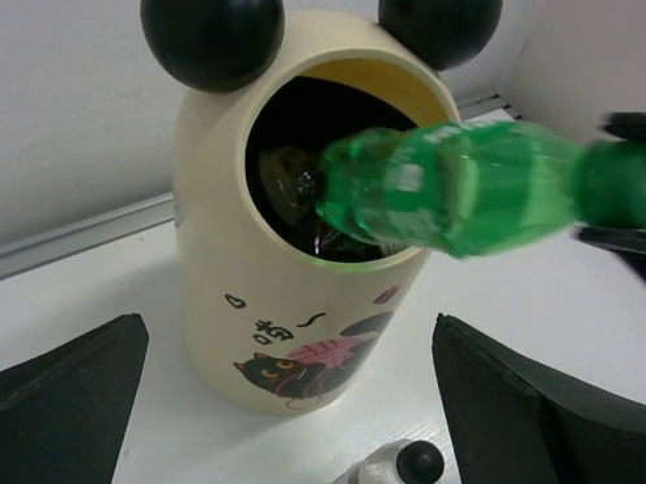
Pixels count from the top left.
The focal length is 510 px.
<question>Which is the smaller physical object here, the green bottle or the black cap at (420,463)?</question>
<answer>black cap</answer>
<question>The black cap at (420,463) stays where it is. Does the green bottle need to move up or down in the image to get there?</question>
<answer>down</answer>
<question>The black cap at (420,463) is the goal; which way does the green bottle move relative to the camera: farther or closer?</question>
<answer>farther</answer>
